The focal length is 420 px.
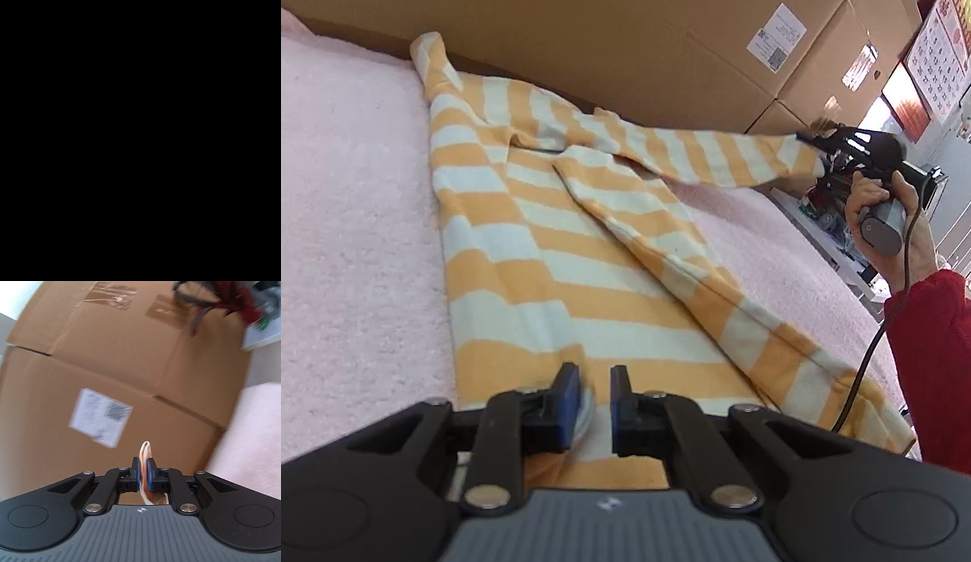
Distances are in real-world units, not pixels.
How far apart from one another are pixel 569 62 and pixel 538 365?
1.296 feet

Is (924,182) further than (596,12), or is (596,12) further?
(596,12)

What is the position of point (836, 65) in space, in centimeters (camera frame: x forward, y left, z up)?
(57.4, -35.6, 35.8)

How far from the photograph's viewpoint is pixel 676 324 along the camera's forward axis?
0.239 m

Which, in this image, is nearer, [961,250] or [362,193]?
[362,193]

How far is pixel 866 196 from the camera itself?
13.50 inches

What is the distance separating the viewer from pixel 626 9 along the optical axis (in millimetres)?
399

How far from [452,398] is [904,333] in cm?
35.5

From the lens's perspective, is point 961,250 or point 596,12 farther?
point 961,250

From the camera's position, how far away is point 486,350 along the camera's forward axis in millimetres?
150

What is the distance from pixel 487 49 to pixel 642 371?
37.9cm

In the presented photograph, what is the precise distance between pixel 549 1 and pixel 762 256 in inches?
13.87

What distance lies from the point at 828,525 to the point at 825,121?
788 millimetres

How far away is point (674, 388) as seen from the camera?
0.196 metres

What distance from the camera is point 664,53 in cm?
46.1

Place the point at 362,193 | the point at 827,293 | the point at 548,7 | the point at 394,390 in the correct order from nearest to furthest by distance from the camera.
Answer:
the point at 394,390
the point at 362,193
the point at 548,7
the point at 827,293

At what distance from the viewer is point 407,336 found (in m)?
0.144

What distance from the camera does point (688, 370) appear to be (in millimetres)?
213

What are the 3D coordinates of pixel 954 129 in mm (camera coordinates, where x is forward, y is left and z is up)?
(941, -1026, 460)

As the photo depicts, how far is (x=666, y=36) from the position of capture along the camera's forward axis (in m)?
0.442

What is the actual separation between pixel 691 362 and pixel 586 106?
1.259 feet

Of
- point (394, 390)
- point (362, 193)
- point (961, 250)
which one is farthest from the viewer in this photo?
point (961, 250)

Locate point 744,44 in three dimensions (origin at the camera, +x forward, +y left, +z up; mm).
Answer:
(482, -160, 314)
